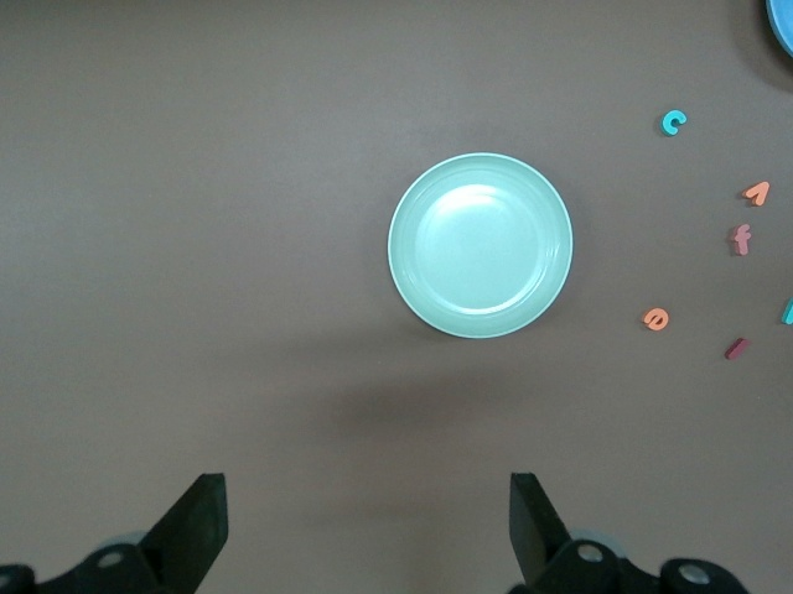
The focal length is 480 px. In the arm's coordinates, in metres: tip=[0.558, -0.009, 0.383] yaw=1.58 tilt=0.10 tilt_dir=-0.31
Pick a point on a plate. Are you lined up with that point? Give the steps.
Plate: at (480, 235)
Spot straight below the gripper: (401, 296)
Gap right in the picture ≈ 0.088 m
Gap up in the picture ≈ 0.067 m
Picture right, in the arm's axes = (cos(yaw), sin(yaw)) = (cos(1.58), sin(1.58)) = (-0.009, 1.000)
Picture up, in the arm's axes = (-sin(yaw), cos(yaw)) = (-1.000, -0.009)
Move = gap right * picture right + gap up * picture up = 0.088 * (-0.009, 1.000) + 0.067 * (-1.000, -0.009) = (-0.068, 0.087) m
New position = tip + move = (0.558, -0.009) + (-0.068, 0.087) = (0.490, 0.078) m
Distance to move = sqrt((-0.068)^2 + 0.087^2) = 0.110 m
Lined up (within 0.02 m)? 0.110 >= 0.02, so no
